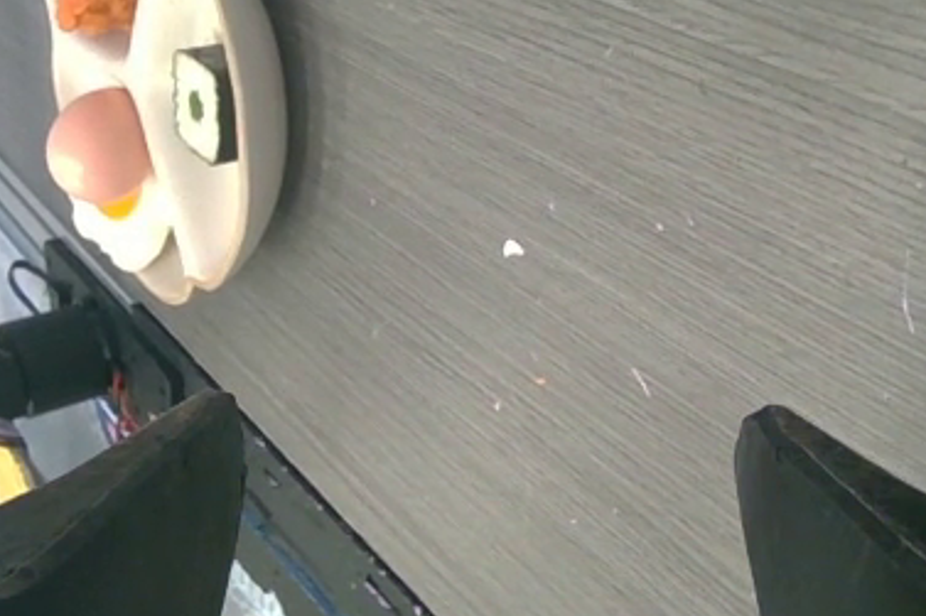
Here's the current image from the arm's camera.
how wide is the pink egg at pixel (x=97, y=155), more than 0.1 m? nope
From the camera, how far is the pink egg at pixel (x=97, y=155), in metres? 0.48 m
